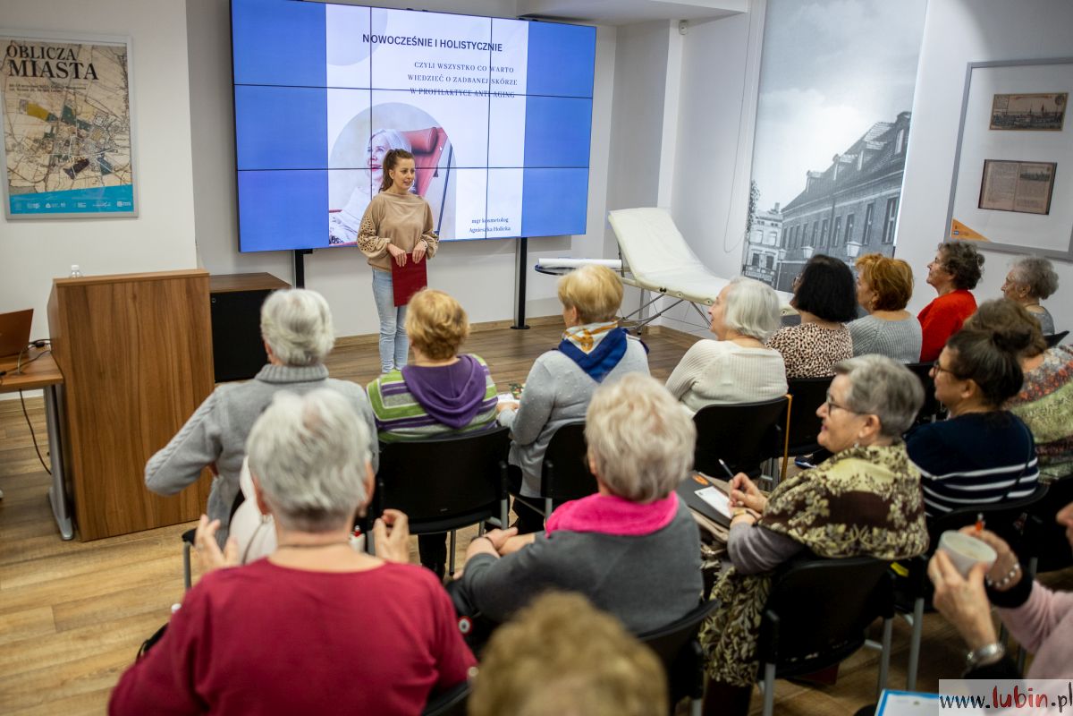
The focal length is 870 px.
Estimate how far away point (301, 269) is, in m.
6.230
